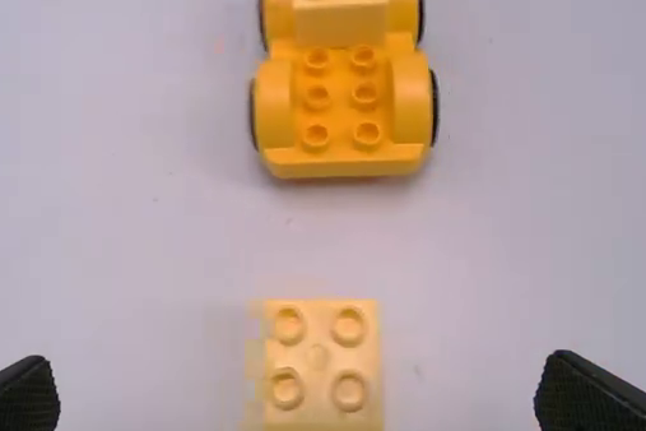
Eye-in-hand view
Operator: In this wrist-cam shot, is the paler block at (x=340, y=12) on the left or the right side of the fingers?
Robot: right
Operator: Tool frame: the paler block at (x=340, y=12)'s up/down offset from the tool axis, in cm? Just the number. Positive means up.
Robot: +5.7
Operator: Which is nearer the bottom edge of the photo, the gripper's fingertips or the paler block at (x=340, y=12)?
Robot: the gripper's fingertips
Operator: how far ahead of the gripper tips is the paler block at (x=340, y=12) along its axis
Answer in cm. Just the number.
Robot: 10.4
